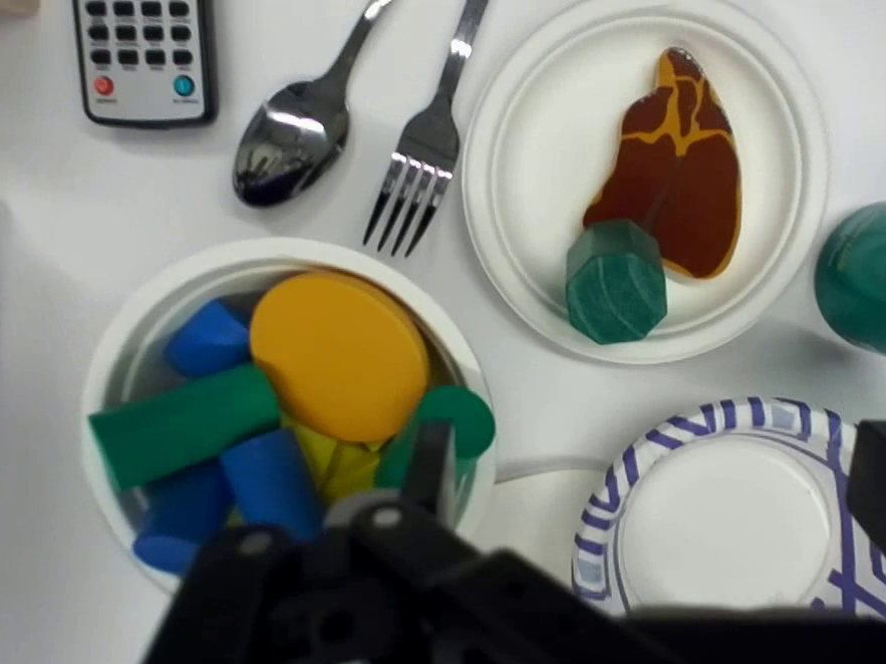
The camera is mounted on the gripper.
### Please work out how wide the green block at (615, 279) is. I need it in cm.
My estimate is 3.7 centimeters.

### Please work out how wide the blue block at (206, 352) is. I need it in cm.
My estimate is 3.0 centimeters.

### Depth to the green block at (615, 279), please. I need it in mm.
Approximately 270 millimeters.

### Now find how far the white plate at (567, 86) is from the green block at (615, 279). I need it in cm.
Estimated: 9.0 centimeters.

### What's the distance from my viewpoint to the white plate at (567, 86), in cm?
It's roughly 30.2 centimeters from the lens.

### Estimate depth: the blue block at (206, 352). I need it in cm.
28.1 centimeters.

